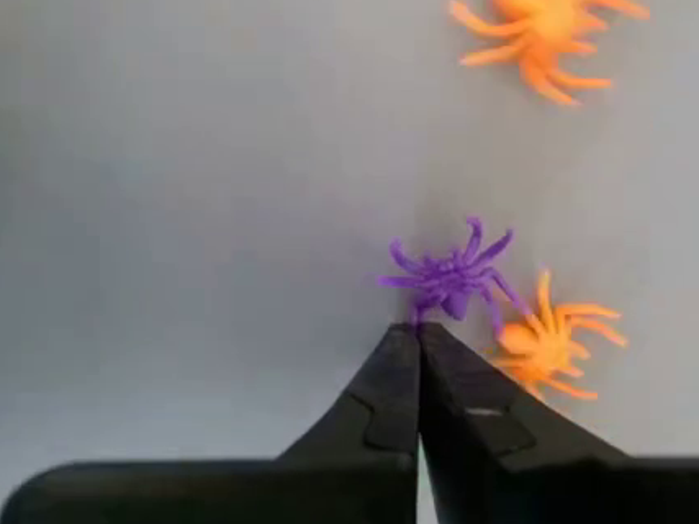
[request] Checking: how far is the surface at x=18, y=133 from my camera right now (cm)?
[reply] ~9.9 cm.
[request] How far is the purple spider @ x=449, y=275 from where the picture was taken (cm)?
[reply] ~11.4 cm.
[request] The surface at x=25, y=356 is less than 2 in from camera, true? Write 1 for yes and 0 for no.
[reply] 0
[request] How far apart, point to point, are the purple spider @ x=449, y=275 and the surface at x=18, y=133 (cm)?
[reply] ~8.8 cm.
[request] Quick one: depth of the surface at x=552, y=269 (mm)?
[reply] ~119 mm.
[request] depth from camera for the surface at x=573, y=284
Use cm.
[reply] ~12.1 cm.
